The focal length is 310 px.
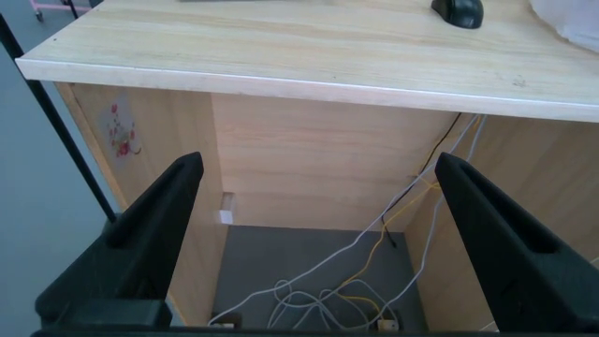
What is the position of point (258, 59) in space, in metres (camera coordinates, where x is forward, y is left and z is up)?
(0.290, 0.037, 0.110)

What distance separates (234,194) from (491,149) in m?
0.824

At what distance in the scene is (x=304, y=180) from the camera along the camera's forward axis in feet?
3.529

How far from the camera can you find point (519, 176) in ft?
2.328

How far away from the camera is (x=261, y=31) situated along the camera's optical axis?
340 millimetres

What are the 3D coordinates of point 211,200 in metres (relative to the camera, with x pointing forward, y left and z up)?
(0.937, 0.261, -0.077)

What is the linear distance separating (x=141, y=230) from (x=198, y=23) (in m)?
0.318

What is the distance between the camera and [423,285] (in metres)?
1.124

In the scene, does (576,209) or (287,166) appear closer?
(576,209)

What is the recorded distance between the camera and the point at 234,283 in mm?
1101

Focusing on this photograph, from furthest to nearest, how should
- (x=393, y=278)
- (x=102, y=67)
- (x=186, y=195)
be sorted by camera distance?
(x=393, y=278), (x=102, y=67), (x=186, y=195)

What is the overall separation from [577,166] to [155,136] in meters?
0.770

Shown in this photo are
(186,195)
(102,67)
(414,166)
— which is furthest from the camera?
(414,166)

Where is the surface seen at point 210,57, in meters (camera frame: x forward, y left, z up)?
(0.284, 0.081, 0.110)

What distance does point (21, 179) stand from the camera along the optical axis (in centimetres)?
130.4

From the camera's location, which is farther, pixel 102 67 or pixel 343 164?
pixel 343 164

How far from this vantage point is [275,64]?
0.286 meters

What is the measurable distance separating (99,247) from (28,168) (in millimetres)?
1689

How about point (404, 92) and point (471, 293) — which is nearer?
point (404, 92)

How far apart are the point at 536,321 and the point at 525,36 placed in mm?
470

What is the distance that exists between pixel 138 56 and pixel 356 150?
2.547 ft

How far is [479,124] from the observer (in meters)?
0.840

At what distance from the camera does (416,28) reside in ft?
1.284
